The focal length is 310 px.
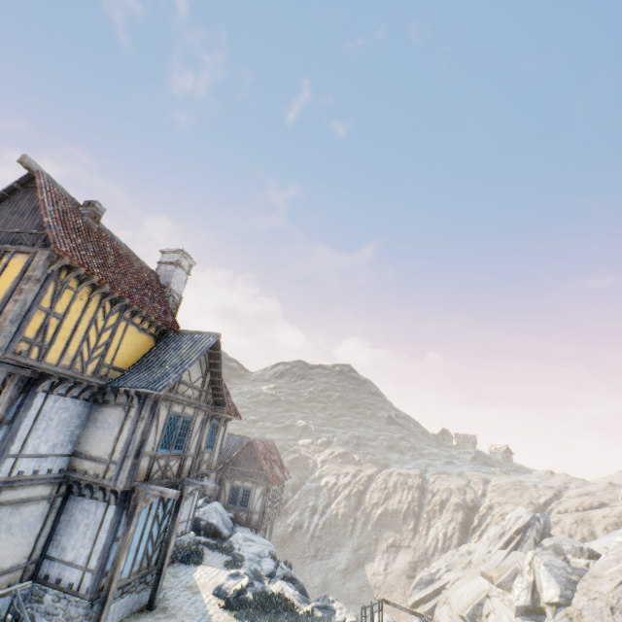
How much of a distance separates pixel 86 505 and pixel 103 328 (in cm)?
590

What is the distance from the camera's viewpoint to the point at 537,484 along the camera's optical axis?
5678cm

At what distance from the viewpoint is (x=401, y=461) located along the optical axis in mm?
70062

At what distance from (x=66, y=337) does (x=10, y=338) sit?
4.92 feet

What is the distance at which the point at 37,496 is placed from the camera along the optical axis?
953 cm

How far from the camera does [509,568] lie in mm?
29688

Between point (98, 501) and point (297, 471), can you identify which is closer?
point (98, 501)

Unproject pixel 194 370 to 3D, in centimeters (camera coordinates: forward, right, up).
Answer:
(1327, -496, -255)

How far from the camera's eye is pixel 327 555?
40188 millimetres

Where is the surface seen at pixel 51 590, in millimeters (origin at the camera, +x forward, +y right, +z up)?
(9375, -7837, -8423)

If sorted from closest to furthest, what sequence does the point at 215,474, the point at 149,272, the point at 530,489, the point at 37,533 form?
the point at 37,533 → the point at 149,272 → the point at 215,474 → the point at 530,489

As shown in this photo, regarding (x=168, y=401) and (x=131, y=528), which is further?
(x=168, y=401)

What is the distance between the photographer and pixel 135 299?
1173 cm

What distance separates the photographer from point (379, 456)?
2822 inches

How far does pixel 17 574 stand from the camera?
30.0 ft

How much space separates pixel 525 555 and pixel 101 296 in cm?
4142

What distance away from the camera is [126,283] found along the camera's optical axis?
464 inches

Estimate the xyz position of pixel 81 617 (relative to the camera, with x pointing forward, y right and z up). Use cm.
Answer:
(888, -656, -875)

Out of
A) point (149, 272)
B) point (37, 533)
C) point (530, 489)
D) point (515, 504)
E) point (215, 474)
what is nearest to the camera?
point (37, 533)

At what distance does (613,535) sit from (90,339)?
50.7 metres

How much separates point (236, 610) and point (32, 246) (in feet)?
47.7

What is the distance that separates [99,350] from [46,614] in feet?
25.2
